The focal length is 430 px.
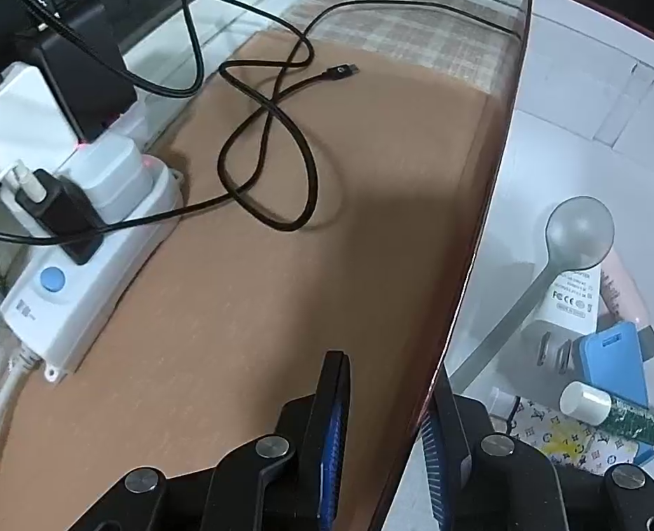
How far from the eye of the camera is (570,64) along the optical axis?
0.742 ft

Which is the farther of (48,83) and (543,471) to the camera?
(48,83)

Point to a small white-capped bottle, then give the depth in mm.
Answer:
(612, 410), 147 mm

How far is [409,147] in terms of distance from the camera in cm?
25.8

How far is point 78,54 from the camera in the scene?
15.5 cm

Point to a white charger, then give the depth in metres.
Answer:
(570, 294), 0.184 metres

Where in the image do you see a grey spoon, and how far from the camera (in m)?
(577,228), 0.184 m

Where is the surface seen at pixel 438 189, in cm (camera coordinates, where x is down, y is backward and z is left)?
(-4.4, -24.2, -6.4)

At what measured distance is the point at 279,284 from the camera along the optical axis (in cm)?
21.5

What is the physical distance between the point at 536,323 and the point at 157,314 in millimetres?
185

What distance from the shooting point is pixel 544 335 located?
18.5 cm

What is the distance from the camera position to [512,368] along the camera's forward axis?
0.189 meters

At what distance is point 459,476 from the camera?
7.0 centimetres

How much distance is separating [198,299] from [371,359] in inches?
3.56

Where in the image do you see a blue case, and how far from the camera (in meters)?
(612, 361), 0.165 meters

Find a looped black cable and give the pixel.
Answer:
(263, 123)

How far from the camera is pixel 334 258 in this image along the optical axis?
0.221m

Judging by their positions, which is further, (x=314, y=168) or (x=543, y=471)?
(x=314, y=168)

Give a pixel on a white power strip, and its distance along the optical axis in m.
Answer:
(86, 270), 0.189 m

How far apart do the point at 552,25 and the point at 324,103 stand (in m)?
0.159

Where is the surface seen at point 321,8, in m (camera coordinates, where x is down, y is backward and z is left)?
(-0.233, -0.342, 0.011)

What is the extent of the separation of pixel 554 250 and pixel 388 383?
0.103 m

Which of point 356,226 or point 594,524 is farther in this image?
point 356,226
